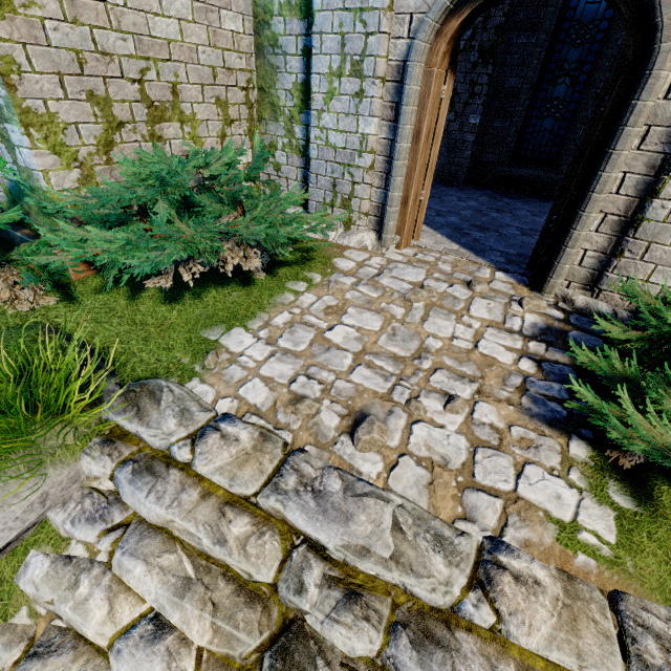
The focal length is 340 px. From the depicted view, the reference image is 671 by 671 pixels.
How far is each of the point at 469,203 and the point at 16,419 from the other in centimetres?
779

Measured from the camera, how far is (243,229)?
10.3ft

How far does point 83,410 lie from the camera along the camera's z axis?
2.66 meters

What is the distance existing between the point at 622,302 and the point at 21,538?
223 inches

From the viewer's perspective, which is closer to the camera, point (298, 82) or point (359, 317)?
point (359, 317)

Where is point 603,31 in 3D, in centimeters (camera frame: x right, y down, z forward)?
(536, -607, 671)

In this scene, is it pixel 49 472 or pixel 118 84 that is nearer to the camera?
pixel 49 472

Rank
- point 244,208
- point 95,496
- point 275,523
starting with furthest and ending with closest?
point 244,208, point 95,496, point 275,523

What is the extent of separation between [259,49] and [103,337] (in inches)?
168

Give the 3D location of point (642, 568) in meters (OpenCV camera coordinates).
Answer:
(1.76, 1.34, 1.92)

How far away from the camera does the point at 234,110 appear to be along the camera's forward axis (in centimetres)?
470

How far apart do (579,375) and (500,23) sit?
792 centimetres

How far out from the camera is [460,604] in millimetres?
1797

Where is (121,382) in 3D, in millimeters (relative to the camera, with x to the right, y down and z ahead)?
(-1950, 424, 3051)

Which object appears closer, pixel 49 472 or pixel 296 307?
pixel 49 472

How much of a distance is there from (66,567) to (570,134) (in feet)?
33.9

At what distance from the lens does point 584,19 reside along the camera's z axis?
6.77m

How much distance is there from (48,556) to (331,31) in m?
5.54

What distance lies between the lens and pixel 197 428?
2.60 meters

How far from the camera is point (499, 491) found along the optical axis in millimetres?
2229

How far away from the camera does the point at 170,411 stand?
2680 millimetres

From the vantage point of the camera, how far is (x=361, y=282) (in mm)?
4043

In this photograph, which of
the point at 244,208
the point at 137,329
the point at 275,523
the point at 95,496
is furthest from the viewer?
the point at 244,208
